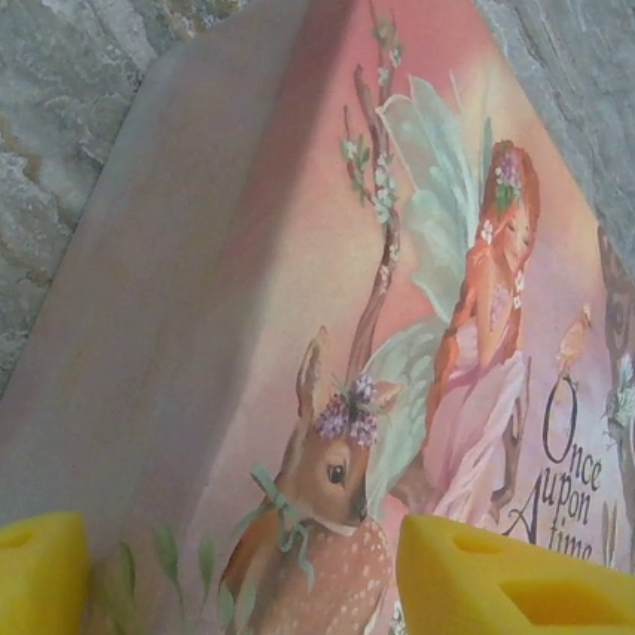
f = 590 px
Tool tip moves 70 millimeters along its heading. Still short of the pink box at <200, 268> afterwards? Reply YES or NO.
NO

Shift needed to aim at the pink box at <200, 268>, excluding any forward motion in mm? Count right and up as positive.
(-8, 36)

